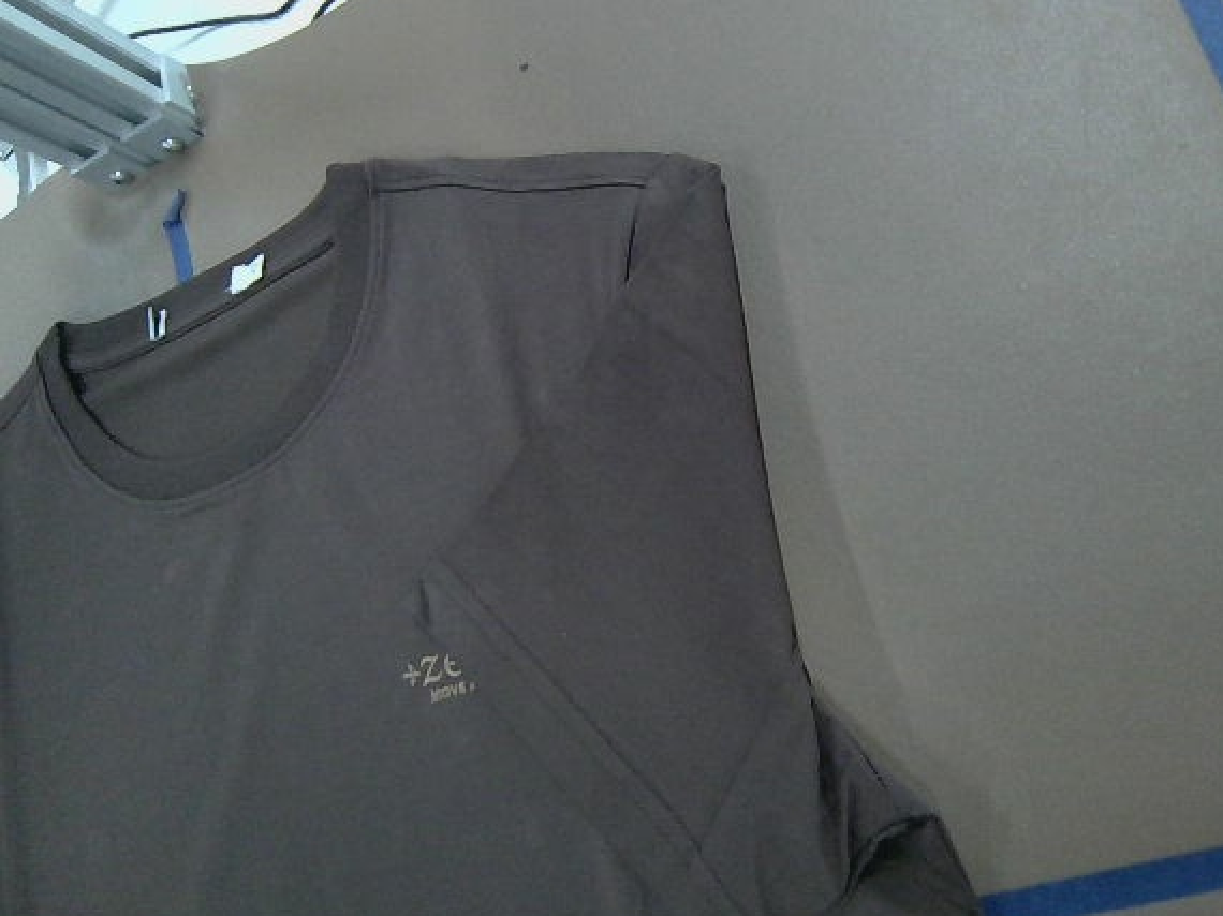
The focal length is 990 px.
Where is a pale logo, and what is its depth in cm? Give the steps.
Position in the image: (440, 676)
Edges: (419, 659), (456, 696)
Size in pixels = √((456 − 419)² + (696 − 659)²) = 52 px
True size ≈ 1.9 cm
Distance = focal length × true size ÷ size in pixels = 990 × 1.9 ÷ 52 = 36.2 cm
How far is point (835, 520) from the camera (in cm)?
30.6
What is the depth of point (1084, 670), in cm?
27.1
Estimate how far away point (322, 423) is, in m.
0.395
